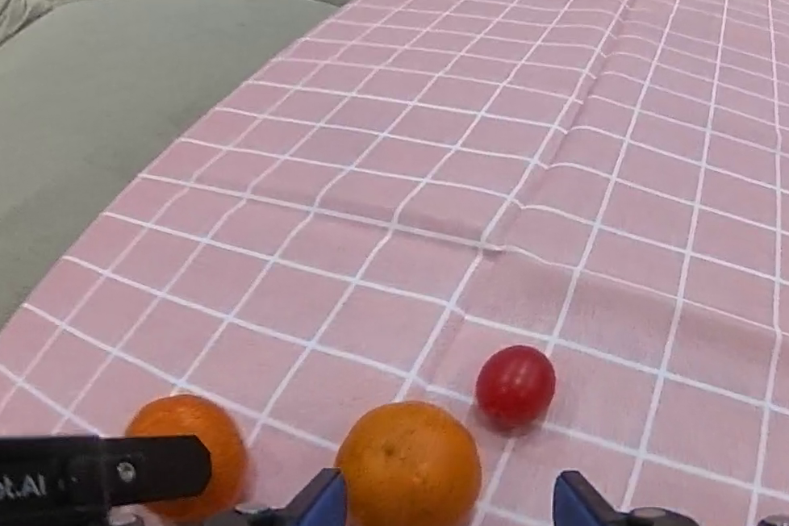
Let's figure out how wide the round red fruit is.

0.030 m.

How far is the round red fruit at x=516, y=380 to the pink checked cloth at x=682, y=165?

0.186 m.

